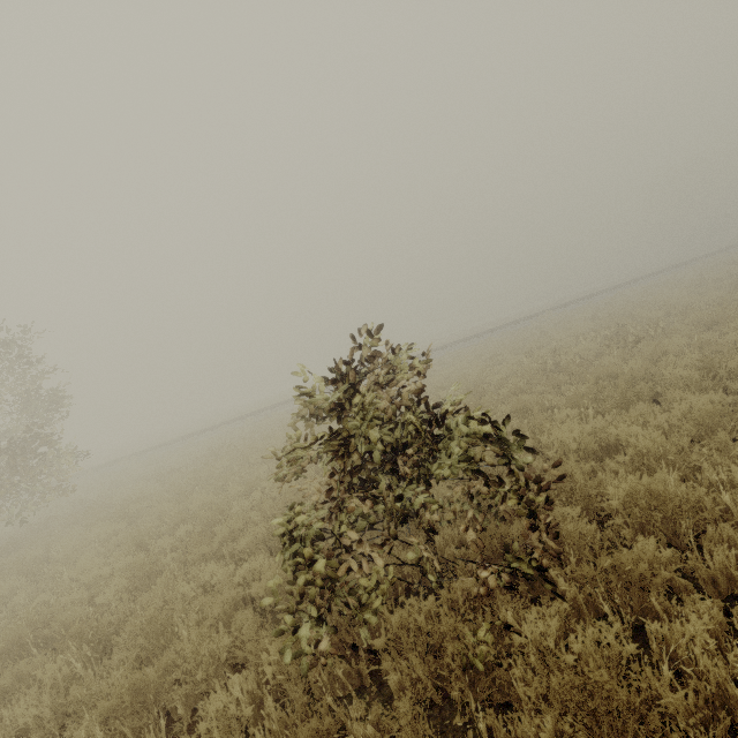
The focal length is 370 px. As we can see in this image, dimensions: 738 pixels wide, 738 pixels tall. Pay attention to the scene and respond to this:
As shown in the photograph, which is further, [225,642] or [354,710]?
[225,642]

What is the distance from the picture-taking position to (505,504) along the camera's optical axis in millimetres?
3916

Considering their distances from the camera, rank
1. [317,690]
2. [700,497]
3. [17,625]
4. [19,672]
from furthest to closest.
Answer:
[17,625]
[19,672]
[700,497]
[317,690]

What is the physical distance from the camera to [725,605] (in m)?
3.11

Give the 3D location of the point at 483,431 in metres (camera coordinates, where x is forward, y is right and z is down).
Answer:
(3.38, 1.05, 0.58)

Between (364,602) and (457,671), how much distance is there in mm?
1072

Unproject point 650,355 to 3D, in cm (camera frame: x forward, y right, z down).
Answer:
(929, 710, -33)

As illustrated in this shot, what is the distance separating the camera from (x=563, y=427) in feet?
20.4

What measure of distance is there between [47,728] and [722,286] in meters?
24.8

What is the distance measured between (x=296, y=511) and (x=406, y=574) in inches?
79.1

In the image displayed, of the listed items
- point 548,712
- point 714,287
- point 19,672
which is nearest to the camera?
point 548,712

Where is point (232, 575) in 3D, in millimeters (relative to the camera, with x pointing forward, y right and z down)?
(5840, -2163, 3276)

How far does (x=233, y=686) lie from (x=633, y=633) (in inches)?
147

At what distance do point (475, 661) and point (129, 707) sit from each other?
3.34m

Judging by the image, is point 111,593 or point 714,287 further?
point 714,287

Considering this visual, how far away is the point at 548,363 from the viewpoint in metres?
11.7

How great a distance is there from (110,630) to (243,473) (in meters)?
6.96

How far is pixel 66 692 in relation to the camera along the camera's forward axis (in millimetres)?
4469

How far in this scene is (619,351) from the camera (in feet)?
33.1

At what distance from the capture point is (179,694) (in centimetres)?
385

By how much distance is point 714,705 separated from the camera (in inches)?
92.1

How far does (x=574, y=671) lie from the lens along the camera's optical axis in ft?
9.00
